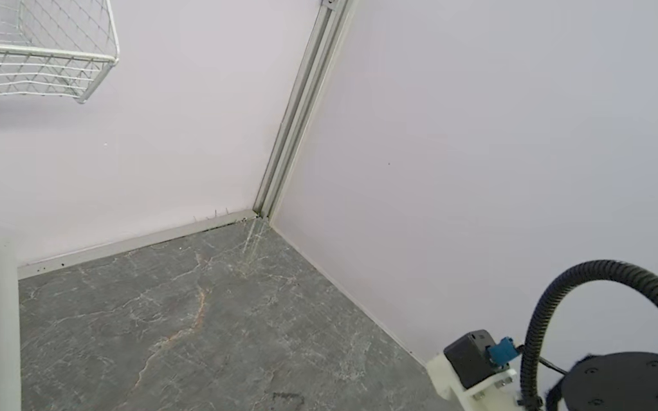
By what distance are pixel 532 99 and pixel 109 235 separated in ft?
1.929

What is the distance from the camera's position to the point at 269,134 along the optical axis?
2.532 ft

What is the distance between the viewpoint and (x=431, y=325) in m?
0.700

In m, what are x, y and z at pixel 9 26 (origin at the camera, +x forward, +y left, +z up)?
(0.372, 0.292, 0.153)

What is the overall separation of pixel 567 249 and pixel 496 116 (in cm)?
18.4

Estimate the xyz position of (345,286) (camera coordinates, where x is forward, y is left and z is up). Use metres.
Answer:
(0.781, -0.026, -0.138)

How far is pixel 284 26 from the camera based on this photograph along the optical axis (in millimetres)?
666

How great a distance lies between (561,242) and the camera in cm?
59.5

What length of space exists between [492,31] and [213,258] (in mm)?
474

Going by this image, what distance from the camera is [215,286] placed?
23.42 inches

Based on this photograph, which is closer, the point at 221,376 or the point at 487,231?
the point at 221,376

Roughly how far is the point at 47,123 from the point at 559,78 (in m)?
0.599

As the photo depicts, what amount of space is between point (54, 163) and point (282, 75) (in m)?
0.373

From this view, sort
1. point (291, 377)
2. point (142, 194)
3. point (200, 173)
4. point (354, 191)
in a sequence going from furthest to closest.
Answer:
1. point (354, 191)
2. point (200, 173)
3. point (142, 194)
4. point (291, 377)

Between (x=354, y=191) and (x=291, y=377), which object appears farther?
(x=354, y=191)

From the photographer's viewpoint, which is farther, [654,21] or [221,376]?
[654,21]

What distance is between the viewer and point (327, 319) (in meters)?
0.638

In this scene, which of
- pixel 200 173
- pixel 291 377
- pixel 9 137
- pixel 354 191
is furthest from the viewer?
pixel 354 191

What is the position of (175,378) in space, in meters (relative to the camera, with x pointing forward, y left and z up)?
(0.450, 0.172, -0.180)

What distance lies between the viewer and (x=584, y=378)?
0.813 ft

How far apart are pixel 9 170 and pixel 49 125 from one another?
6.4 cm

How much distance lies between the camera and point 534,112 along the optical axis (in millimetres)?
594

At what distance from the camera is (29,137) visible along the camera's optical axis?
44.4cm
